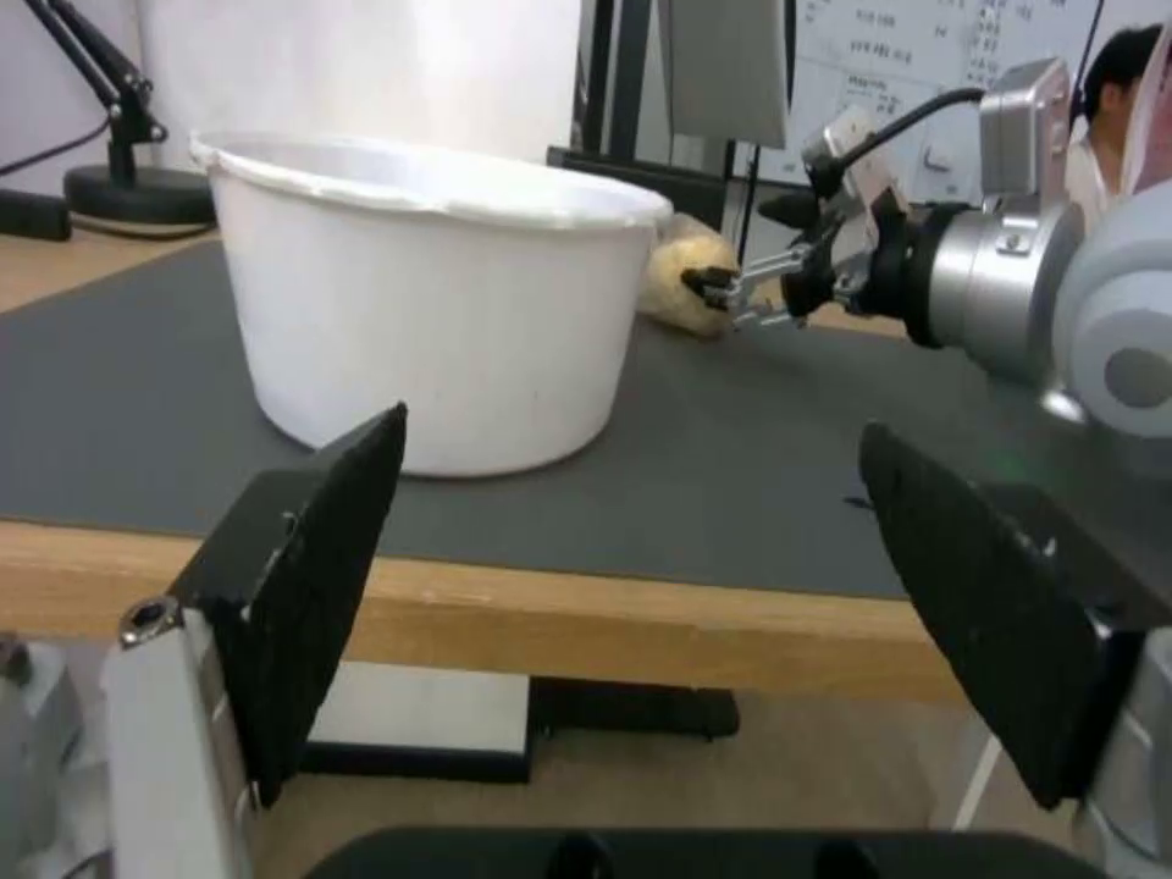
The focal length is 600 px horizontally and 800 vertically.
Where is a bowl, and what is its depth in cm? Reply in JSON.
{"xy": [426, 305], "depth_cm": 22.7}
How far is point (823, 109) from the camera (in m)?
2.75
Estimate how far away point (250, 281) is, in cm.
24.3
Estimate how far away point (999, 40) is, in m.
2.73
